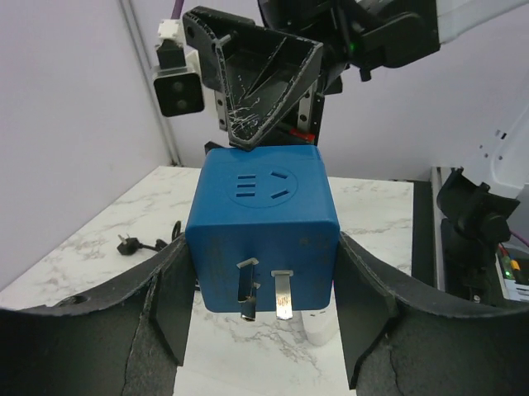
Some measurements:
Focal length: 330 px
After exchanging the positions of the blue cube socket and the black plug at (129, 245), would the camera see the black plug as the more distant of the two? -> no
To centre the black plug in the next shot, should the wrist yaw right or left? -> left
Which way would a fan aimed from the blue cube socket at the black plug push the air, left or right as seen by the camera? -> left
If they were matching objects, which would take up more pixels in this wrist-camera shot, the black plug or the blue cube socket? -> the blue cube socket
